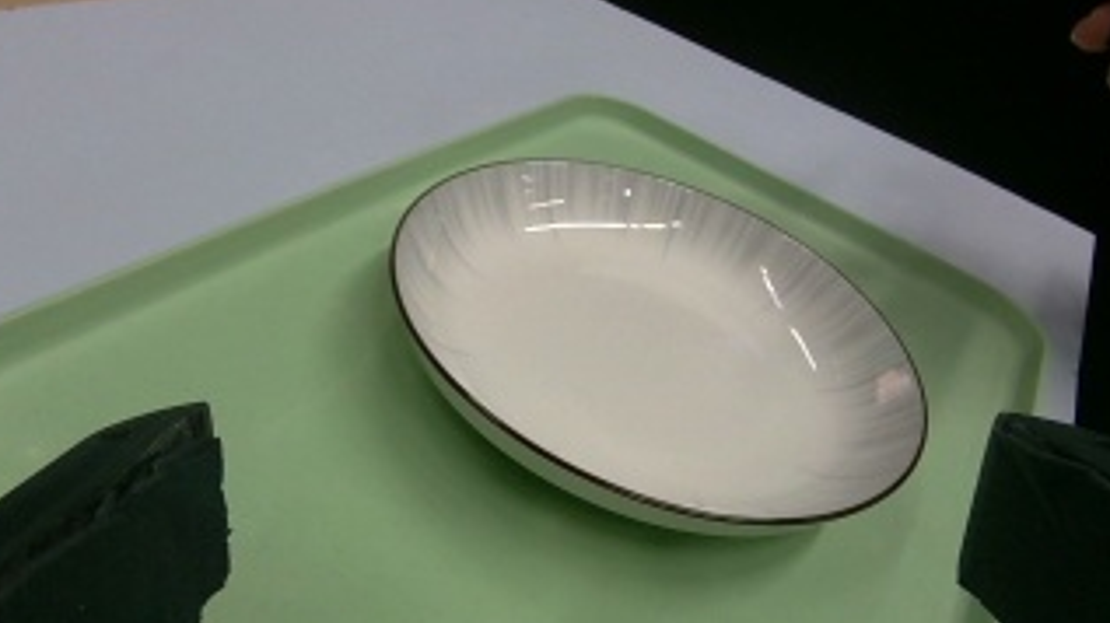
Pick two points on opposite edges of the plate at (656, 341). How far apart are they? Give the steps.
Actual size ≈ 17.4 cm
Edges: (394, 245), (920, 455)
Apparent size = √((920 - 394)² + (455 - 245)²) = 566 px
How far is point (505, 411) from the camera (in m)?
0.237
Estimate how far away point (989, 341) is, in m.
0.356
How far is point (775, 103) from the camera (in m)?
0.529
